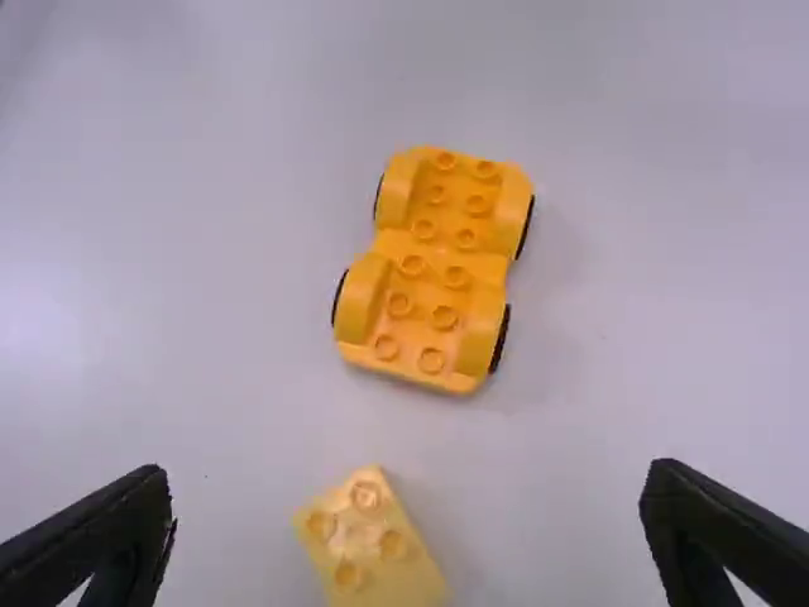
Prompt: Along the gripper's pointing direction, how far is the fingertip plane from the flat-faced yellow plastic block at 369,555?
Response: 3.6 cm.

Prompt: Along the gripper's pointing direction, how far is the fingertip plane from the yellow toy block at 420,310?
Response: 8.9 cm.

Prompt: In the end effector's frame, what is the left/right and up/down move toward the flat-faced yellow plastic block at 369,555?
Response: Left by 1.2 cm, then down by 6.5 cm.

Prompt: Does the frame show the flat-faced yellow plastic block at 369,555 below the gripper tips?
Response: Yes.

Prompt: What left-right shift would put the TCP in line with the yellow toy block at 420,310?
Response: Right by 0.4 cm.

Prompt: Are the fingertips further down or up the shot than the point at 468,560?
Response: Up.

